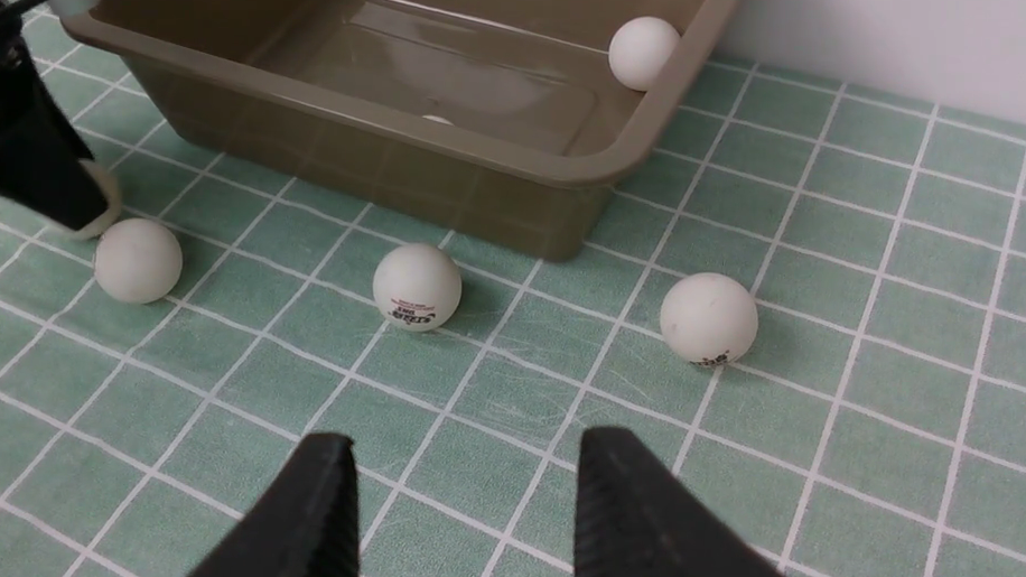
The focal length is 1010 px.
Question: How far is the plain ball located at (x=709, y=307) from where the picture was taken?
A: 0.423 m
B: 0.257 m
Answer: A

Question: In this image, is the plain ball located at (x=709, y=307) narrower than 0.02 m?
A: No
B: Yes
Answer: A

